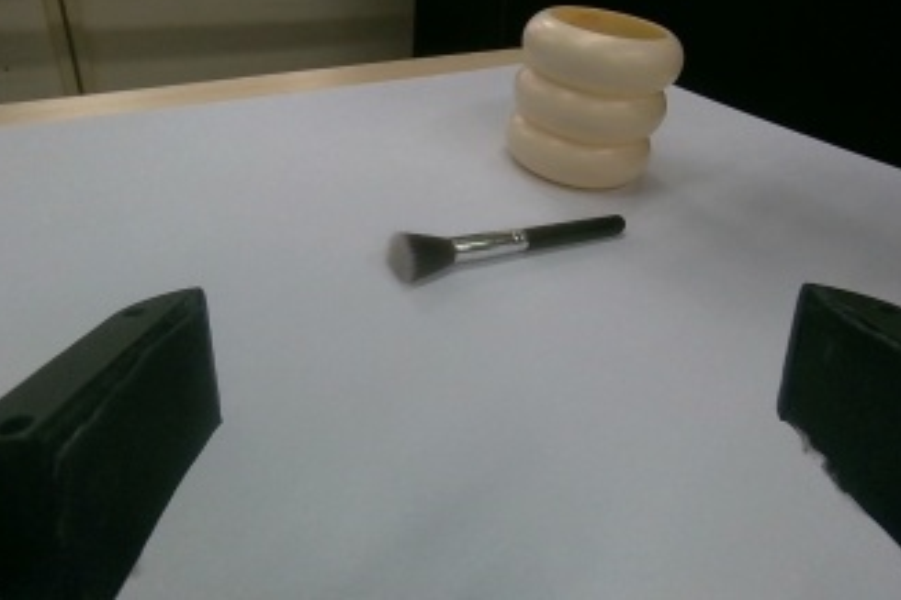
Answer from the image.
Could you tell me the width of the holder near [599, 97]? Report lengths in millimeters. 97 mm.
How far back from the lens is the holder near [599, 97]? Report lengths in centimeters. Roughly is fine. 36 cm.
